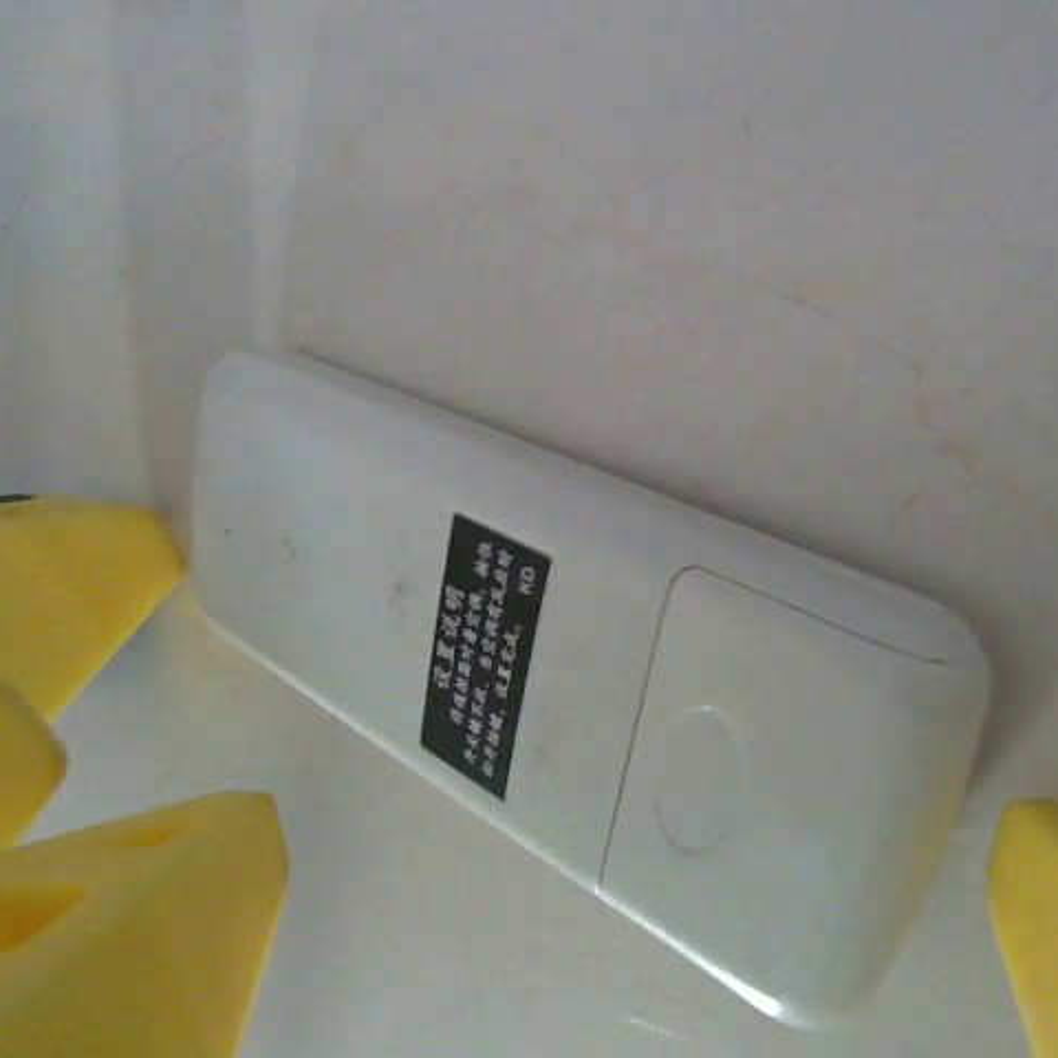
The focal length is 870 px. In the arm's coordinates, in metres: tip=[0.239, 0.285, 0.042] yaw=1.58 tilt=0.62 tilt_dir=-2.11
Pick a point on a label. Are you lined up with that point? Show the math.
Label: pixel (481, 651)
Where the gripper would land if it went straight down: (699, 788)
Gap right in the picture ≈ -0.032 m
Gap up in the picture ≈ 0.013 m
Picture right, in the arm's axes = (cos(yaw), sin(yaw)) = (cos(1.58), sin(1.58)) = (-0.009, 1.000)
Picture up, in the arm's axes = (-sin(yaw), cos(yaw)) = (-1.000, -0.009)
Move = gap right * picture right + gap up * picture up = -0.032 * (-0.009, 1.000) + 0.013 * (-1.000, -0.009) = (-0.013, -0.032) m
New position = tip + move = (0.239, 0.285) + (-0.013, -0.032) = (0.226, 0.253) m
Distance to move = sqrt((-0.013)^2 + (-0.032)^2) = 0.035 m
Lined up (within 0.02 m)? 0.035 >= 0.02, so no
